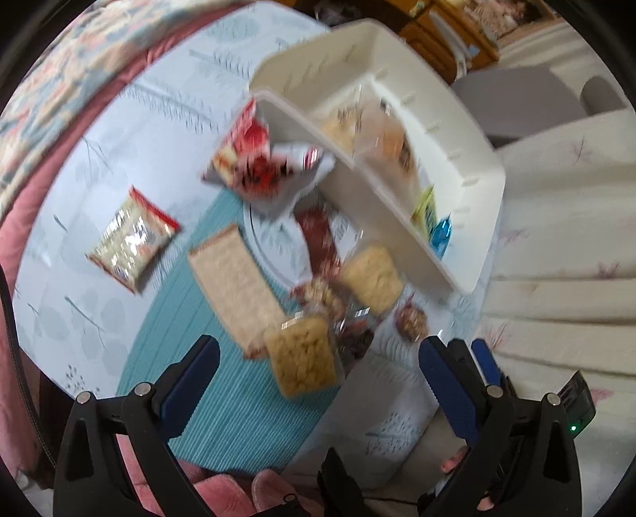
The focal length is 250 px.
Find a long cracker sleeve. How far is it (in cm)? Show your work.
Location: (235, 286)
Edges: (213, 311), (266, 281)
Apparent span = sqrt((266 - 213)^2 + (311 - 281)^2) = 61 px
True span: about 5.6 cm
Distance from the camera = focal length * true span / apparent span = 250 * 5.6 / 61 = 23.0 cm
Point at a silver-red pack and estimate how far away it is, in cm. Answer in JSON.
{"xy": [133, 243], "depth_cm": 17.7}
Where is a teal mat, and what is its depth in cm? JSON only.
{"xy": [223, 402], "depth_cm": 21.7}
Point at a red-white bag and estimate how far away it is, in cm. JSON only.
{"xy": [262, 159], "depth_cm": 16.7}
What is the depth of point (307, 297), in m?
0.221
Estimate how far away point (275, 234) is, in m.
0.241
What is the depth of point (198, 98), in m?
0.204
